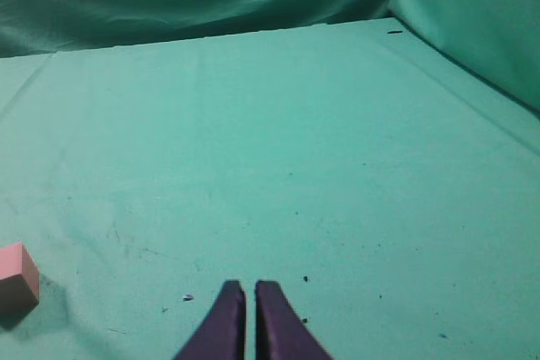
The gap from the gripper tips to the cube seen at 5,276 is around 22 centimeters.
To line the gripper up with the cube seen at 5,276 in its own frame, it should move 15 centimeters to the left and 9 centimeters down.
